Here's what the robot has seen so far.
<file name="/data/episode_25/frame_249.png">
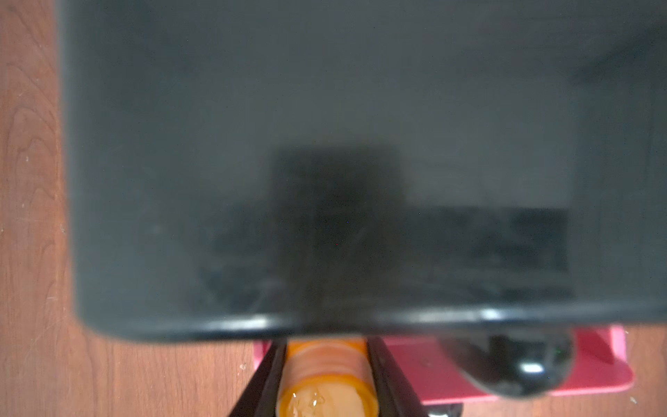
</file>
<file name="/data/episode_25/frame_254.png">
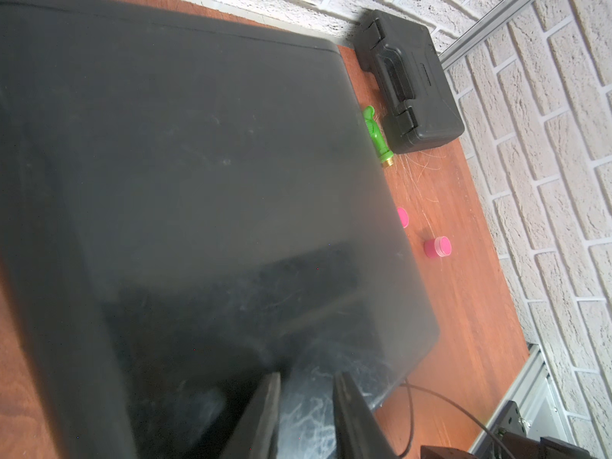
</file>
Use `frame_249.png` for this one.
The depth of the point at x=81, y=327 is 22.7 centimetres.
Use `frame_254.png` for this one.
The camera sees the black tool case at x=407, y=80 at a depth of 46.3 centimetres.
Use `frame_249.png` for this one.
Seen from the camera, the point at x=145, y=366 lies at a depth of 22.7 centimetres.
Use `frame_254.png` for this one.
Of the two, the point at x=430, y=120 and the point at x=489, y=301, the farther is the point at x=489, y=301.
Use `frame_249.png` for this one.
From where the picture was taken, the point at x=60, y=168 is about 22.9 centimetres away.
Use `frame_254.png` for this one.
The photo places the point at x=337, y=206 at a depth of 13.7 centimetres.
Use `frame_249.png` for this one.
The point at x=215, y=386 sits 22.4 centimetres from the camera.
